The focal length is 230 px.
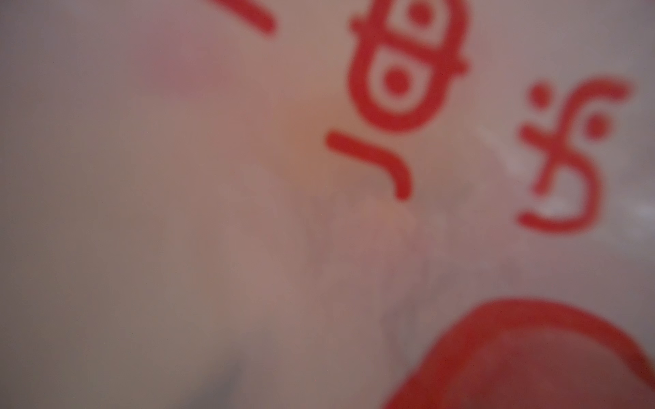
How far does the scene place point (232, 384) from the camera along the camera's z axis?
62mm

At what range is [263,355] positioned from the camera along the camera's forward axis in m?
0.083

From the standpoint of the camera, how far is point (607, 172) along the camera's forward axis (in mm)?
161

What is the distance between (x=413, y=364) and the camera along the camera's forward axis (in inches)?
3.00

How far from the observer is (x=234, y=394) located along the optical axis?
61 mm

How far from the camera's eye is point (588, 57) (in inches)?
7.17

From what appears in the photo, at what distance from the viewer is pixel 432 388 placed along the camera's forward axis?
2.47 inches

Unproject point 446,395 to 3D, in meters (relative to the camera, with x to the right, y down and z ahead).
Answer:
(0.028, 0.047, 0.059)

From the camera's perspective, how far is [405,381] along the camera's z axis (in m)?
0.130

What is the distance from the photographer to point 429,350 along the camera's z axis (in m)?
0.133
